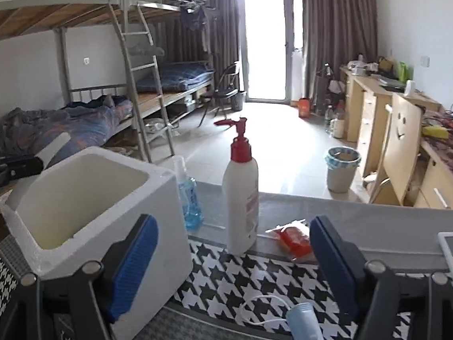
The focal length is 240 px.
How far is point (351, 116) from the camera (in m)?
2.329
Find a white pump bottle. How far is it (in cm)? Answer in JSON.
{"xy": [240, 185], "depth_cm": 29.5}
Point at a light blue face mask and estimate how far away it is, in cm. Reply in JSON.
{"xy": [302, 319], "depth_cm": 20.5}
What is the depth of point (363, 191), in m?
1.673
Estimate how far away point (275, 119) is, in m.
3.225
